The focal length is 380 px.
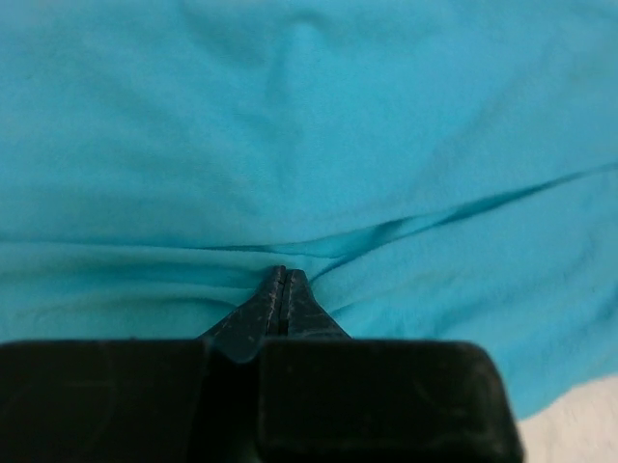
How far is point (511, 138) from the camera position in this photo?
0.539ft

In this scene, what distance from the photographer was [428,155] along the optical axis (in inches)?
6.15

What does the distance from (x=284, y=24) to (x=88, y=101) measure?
0.075 metres

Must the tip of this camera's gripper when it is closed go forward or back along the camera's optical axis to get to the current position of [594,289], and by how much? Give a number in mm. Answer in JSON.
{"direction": "forward", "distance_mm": 28}

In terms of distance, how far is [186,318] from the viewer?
0.136 metres

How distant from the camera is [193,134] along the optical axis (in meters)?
0.132

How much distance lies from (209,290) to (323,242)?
4.7cm

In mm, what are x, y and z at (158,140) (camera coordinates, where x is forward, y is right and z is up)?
(131, -50, 33)

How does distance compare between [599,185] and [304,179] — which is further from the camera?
[599,185]

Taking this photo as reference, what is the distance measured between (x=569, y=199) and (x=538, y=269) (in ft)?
0.120

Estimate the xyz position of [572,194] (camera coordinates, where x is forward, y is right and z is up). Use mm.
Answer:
(174, 125, 19)

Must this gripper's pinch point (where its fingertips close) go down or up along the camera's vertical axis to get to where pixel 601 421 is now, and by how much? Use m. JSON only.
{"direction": "down", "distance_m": 0.078}

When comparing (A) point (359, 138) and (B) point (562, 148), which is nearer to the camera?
(A) point (359, 138)

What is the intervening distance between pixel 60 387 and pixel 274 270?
0.348 feet

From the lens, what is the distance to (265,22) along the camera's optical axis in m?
0.137

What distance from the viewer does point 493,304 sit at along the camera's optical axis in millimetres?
164

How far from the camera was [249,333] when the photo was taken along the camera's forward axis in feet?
0.272

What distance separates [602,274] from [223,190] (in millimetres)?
179

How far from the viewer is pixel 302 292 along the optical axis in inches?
4.46

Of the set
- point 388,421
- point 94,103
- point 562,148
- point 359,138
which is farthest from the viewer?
point 562,148

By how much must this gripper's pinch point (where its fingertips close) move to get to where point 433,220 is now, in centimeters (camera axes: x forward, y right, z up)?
(1.0, 6.1, 2.3)

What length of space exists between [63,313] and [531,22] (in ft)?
0.729

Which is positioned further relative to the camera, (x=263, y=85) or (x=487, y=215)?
(x=487, y=215)

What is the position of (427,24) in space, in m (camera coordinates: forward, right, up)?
(0.153, 0.051, 0.086)

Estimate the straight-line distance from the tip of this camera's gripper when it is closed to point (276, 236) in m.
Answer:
0.020

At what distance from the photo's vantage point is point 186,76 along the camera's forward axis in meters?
0.135

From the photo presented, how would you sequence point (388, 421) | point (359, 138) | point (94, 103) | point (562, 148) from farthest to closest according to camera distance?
point (562, 148), point (359, 138), point (94, 103), point (388, 421)
